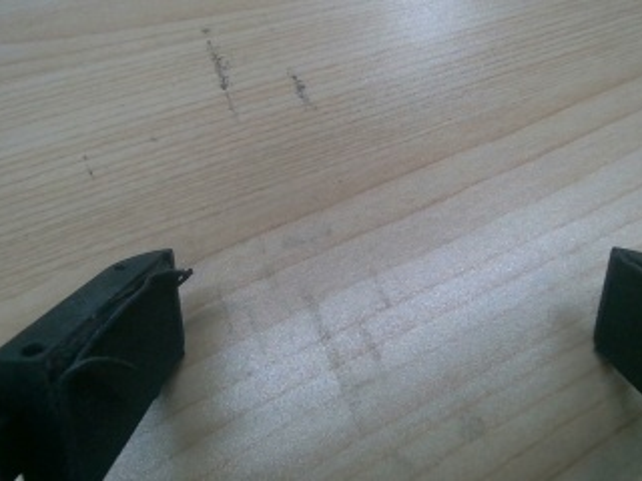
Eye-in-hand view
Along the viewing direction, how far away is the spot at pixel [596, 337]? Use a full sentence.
The distance between the lens and the spot at pixel [596, 337] is 3.7 inches.
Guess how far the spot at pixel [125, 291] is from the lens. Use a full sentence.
In this image, the depth of the spot at pixel [125, 291] is roughly 2.8 inches.
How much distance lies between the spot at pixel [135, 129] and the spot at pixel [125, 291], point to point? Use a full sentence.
The estimated distance from the spot at pixel [125, 291] to the spot at pixel [135, 129] is 2.8 inches.
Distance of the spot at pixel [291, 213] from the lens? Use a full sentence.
Along the camera's viewing axis, the spot at pixel [291, 213] is 4.4 inches out.
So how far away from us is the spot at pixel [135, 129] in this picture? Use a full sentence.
The depth of the spot at pixel [135, 129] is 5.0 inches.
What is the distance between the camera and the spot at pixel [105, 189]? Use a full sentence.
The z-distance from the camera to the spot at pixel [105, 189] is 4.6 inches.
